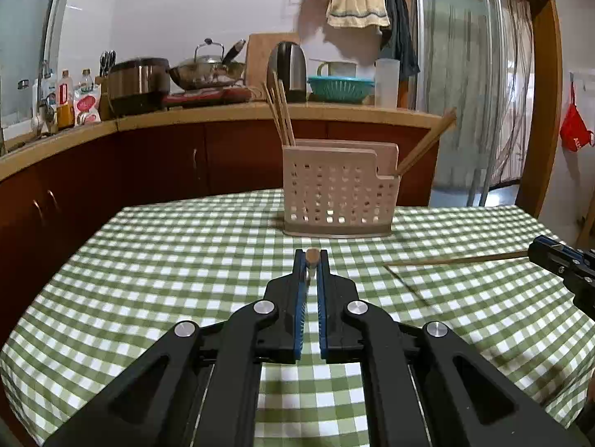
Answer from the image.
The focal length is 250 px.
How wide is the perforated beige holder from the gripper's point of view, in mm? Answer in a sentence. The estimated width of the perforated beige holder is 179 millimeters.
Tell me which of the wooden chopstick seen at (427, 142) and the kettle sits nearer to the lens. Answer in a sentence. Out of the wooden chopstick seen at (427, 142) and the kettle, closest to the camera is the wooden chopstick.
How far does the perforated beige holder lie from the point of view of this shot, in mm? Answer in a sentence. The camera is separated from the perforated beige holder by 374 millimeters.
